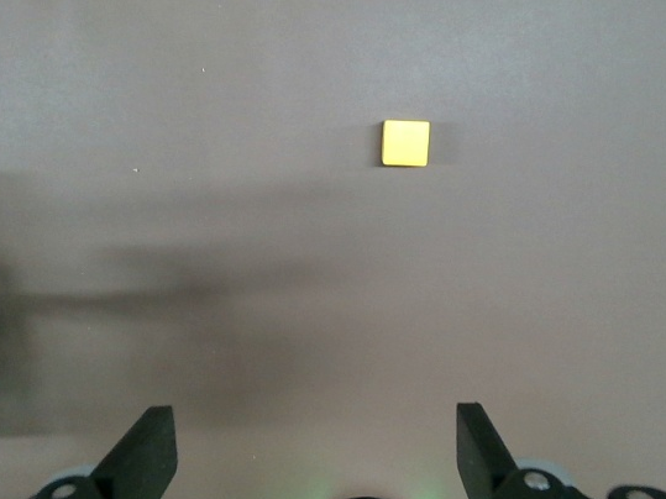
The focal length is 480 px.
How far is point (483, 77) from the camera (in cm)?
56.4
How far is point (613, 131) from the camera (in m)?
0.57
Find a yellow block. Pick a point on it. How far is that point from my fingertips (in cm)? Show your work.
Where the fingertips would meet: pixel (316, 411), depth ≈ 16.4 cm
Yellow block: pixel (407, 137), depth ≈ 54.6 cm
Forward = object depth - fingertip depth = 54.6 - 16.4 = 38.2 cm
Right of the fingertips ≈ 7.8 cm
Down from the fingertips ≈ -17.4 cm
Distance = √(forward² + right² + down²) = √(38.2² + 7.8² + (-17.4)²) = 42.7 cm
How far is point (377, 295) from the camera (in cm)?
63.4
